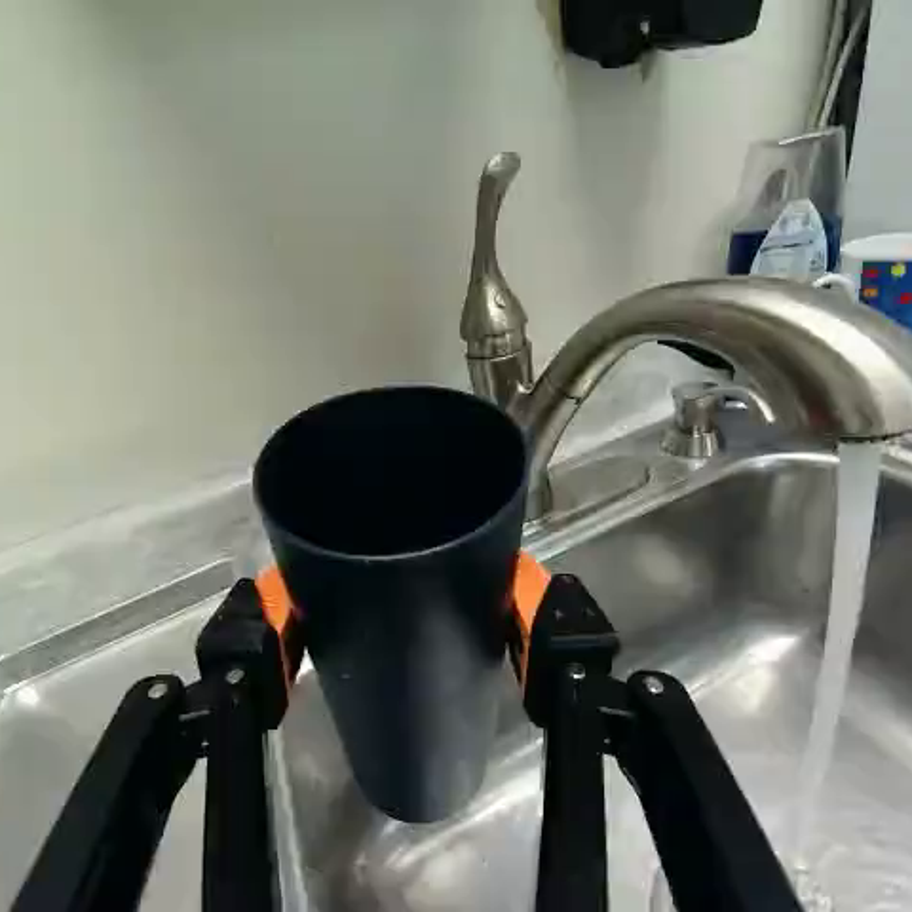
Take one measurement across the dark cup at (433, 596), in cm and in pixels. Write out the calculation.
True size ≈ 14.1 cm
Edge pixels: (362, 392), (488, 751)
Apparent size = sqrt((488 - 362)^2 + (751 - 392)^2) = 380 px
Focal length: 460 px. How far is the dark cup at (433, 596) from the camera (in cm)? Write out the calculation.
Depth = focal length * true size / apparent size = 460 * 14.1 / 380 = 17.1 cm
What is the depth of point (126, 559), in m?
0.383
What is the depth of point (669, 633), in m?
0.444
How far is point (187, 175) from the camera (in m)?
0.313
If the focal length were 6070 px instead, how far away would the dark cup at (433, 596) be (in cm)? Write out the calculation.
Depth = focal length * true size / apparent size = 6070 * 14.1 / 380 = 225.2 cm
